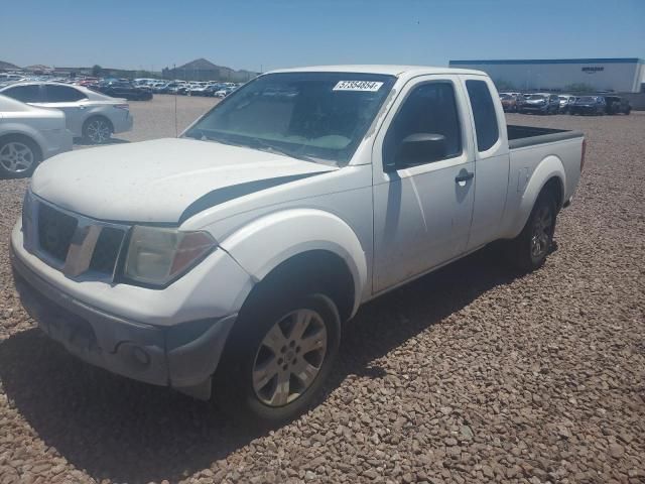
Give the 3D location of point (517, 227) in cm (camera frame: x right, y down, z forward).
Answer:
(181, -14, 504)

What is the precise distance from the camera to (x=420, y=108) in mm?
3857

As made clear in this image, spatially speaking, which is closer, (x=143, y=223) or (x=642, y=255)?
(x=143, y=223)

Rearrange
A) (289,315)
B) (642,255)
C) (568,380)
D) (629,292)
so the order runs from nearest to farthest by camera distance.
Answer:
(289,315) < (568,380) < (629,292) < (642,255)

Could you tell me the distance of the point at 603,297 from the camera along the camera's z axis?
501 centimetres

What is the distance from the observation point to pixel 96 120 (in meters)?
13.8

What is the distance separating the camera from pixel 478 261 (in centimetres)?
598

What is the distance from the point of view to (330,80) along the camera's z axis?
12.9ft

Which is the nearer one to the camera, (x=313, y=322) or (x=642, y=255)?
(x=313, y=322)

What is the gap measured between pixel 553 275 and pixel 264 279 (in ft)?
12.8

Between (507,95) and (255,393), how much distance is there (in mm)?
44689

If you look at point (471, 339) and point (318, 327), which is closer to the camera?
point (318, 327)

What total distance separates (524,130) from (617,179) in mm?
6315

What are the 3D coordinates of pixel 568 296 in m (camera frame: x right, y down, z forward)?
(2.27, 0.51, 5.01)

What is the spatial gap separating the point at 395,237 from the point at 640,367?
2.01 metres

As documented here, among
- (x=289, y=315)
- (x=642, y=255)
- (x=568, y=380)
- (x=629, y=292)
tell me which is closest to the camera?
(x=289, y=315)

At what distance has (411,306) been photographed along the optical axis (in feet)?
15.5

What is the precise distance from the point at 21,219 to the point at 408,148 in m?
2.40

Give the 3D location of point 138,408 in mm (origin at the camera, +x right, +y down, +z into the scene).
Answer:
(-1046, 948, 3092)

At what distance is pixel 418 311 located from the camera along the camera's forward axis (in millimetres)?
4621

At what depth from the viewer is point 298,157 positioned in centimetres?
341

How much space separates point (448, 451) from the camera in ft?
9.44

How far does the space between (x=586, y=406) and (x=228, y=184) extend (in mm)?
2524
